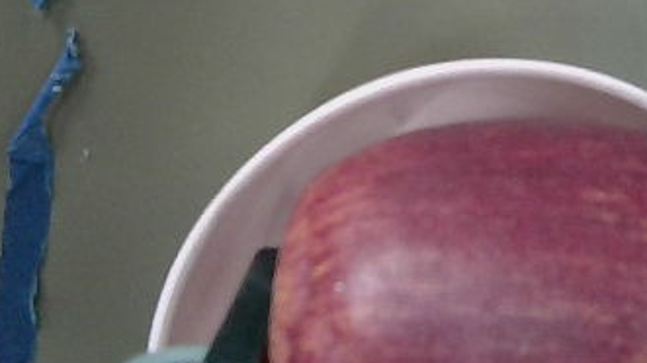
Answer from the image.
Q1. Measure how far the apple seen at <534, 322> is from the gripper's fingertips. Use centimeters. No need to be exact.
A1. 5

